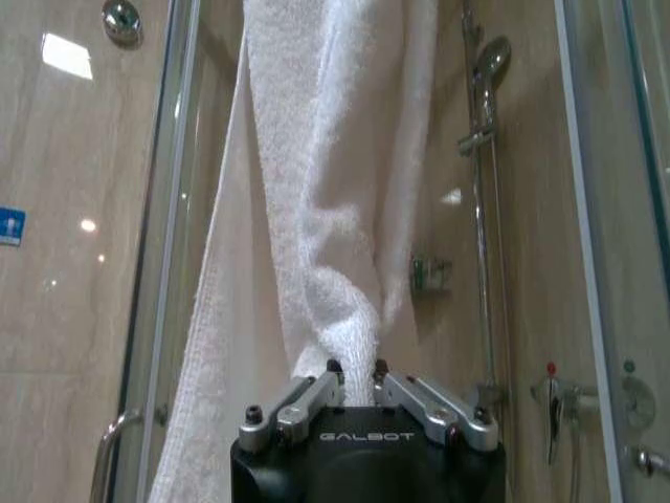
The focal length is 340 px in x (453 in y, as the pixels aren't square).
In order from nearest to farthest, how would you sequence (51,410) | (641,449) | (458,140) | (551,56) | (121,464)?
(641,449), (121,464), (51,410), (551,56), (458,140)

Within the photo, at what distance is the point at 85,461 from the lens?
2.427 feet

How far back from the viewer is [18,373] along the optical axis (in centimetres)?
71.7

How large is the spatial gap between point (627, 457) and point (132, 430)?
55.1cm

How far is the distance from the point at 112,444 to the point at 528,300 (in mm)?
854

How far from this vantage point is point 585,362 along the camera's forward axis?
69.5 centimetres

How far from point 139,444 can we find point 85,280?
19.68 inches

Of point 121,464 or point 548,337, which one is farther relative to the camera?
point 548,337

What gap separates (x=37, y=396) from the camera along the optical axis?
28.49 inches

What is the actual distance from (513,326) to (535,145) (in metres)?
0.347

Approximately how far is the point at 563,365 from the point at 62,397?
42.95 inches

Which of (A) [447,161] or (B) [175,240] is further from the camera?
(A) [447,161]

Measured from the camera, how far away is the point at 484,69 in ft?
3.399

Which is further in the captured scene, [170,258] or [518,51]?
[518,51]

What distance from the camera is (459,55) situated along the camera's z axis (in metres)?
1.114

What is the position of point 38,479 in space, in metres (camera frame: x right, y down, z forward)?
(-0.610, 0.342, 0.704)

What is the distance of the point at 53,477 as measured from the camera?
2.344 ft

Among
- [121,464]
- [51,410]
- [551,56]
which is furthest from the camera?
[551,56]

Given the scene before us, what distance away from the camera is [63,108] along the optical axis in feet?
2.721

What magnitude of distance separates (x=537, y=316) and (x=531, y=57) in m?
0.524

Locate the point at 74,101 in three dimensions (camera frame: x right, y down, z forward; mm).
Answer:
(-645, -289, 843)

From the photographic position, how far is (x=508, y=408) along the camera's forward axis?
2.715 feet

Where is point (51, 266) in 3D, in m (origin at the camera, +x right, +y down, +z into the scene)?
(-0.642, 0.016, 0.771)
